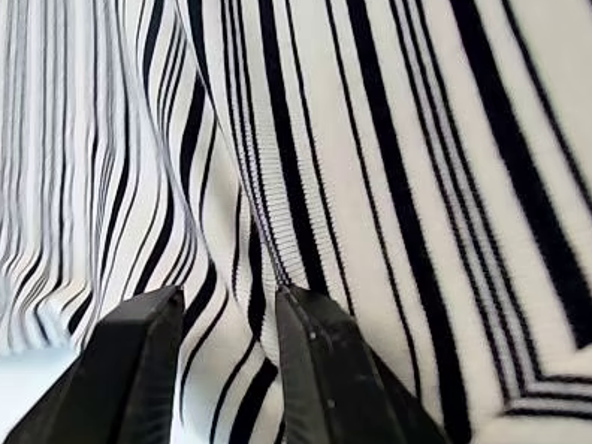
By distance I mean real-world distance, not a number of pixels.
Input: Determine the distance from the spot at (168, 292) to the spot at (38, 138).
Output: 0.142 metres
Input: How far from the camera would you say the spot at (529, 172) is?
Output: 0.080 metres
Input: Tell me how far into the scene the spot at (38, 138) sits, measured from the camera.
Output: 0.189 metres
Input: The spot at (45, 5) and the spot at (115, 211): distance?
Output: 0.141 metres
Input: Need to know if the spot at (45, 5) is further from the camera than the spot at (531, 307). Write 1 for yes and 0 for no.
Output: 1
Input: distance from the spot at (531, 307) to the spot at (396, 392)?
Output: 0.026 metres
